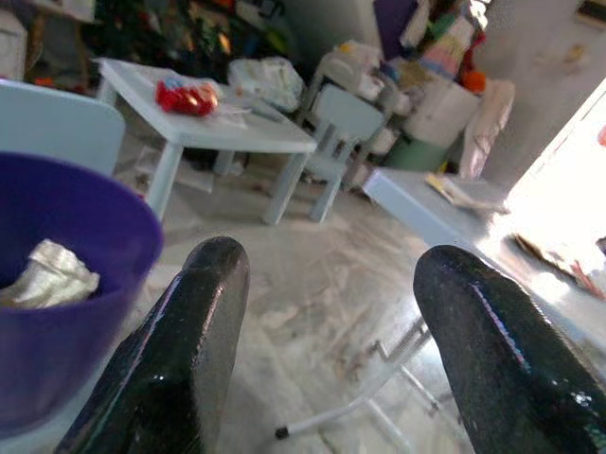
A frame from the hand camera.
Q1. depth of the crumpled silvery scrap @ [50, 273]
A1. 55 centimeters

Q2. Of pixel [252, 439] and pixel [442, 266], which is a longer way from the camera?
A2. pixel [252, 439]

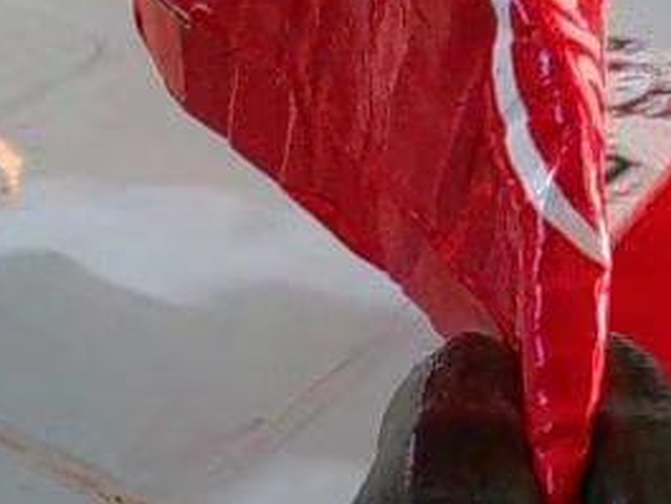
Q3. depth of the red wrapper @ [401, 6]
A3. 10 centimeters

Q4. Of pixel [570, 77] and pixel [120, 482], which is a longer way from the camera?
A4. pixel [120, 482]

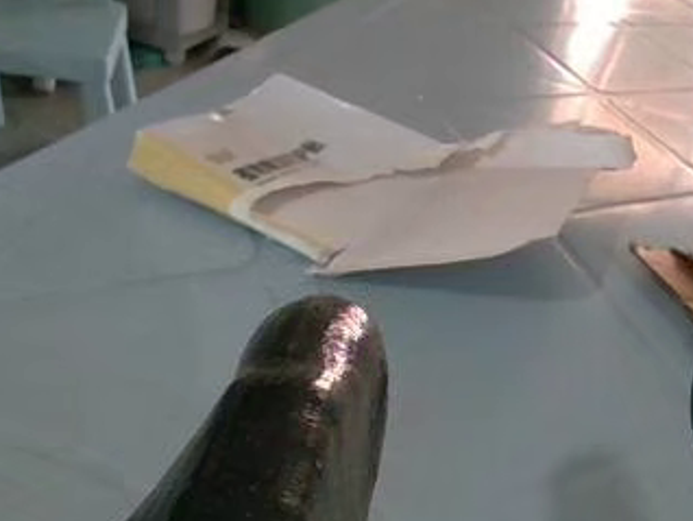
Q5. depth of the torn paper @ [367, 166]
A5. 32 centimeters

Q6. Of pixel [347, 264] and pixel [341, 406], which is a longer way from the camera?
A6. pixel [347, 264]

